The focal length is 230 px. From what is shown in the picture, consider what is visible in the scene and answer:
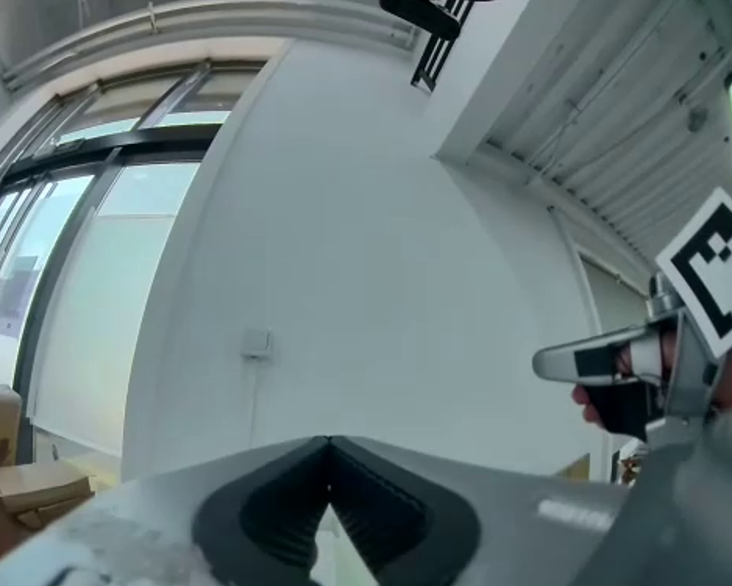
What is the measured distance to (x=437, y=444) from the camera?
26.42 inches

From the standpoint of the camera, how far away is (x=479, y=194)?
1.30 metres

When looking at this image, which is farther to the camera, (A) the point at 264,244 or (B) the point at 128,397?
(A) the point at 264,244

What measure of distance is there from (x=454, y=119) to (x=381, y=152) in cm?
42.9

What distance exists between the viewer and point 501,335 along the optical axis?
0.93 metres

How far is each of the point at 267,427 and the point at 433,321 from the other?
0.65 metres

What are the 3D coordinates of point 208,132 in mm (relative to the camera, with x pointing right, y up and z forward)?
(-987, 1111, 1202)

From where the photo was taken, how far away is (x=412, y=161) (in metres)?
1.21

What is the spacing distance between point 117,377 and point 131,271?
21.18 inches

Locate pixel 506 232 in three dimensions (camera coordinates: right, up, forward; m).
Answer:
(0.776, 0.341, 1.237)

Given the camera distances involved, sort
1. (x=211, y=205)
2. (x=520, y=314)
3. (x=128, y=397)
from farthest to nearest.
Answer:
(x=520, y=314)
(x=211, y=205)
(x=128, y=397)

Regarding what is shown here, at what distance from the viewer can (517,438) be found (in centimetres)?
77.6

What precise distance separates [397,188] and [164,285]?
3.364 ft

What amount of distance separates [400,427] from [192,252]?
890 mm

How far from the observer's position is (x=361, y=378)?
0.68 metres

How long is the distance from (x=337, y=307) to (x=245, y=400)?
1.311 ft

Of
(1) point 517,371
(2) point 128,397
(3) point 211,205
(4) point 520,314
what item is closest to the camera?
(2) point 128,397

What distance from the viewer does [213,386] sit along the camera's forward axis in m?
0.53

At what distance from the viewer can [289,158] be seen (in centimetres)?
96.1

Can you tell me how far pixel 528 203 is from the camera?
1.50 meters

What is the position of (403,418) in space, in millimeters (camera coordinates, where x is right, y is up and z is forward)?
(126, -382, 674)

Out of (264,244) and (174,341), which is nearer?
(174,341)

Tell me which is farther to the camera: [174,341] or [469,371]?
[469,371]
